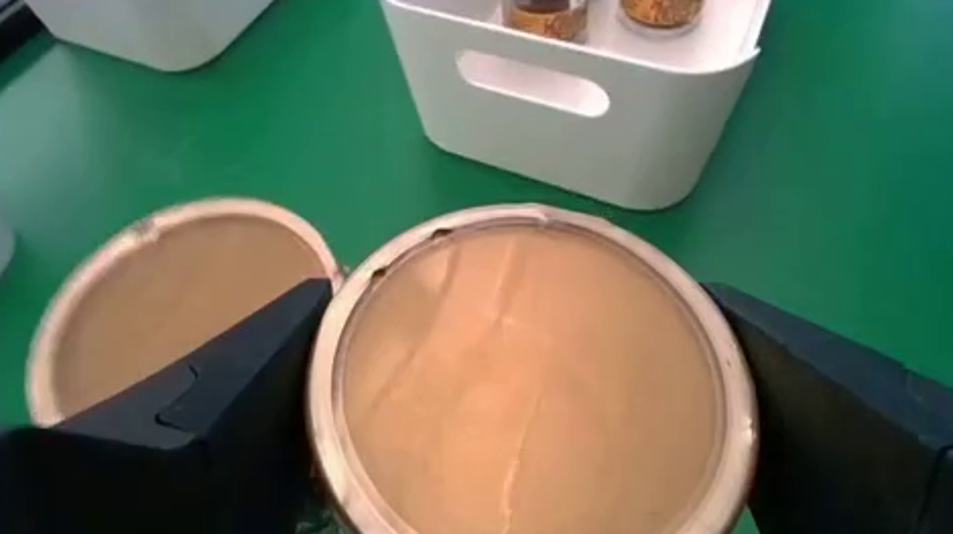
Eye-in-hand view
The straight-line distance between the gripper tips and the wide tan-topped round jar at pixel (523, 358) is 2.3 centimetres.
